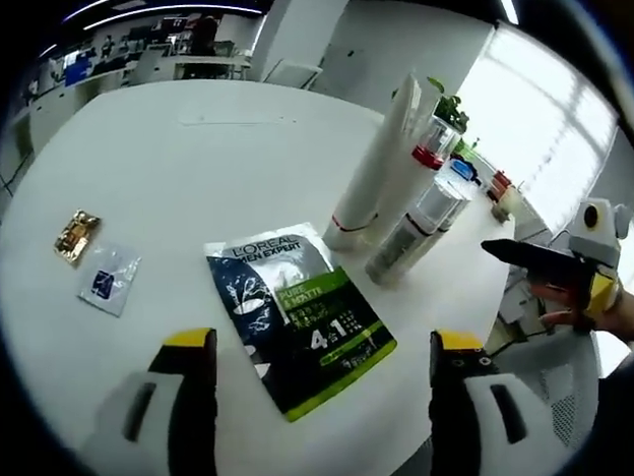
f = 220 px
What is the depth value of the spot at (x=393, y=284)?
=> about 9.0 in
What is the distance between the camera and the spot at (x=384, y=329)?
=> about 7.1 in
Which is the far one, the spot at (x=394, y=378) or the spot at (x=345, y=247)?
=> the spot at (x=345, y=247)
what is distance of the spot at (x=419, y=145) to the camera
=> about 6.8 in
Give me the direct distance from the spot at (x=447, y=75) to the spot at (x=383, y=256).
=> about 105.0 in
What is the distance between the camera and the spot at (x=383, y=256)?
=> about 8.0 in
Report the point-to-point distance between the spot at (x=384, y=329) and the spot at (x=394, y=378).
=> about 2.0 in
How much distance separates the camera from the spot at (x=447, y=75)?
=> about 60.7 in
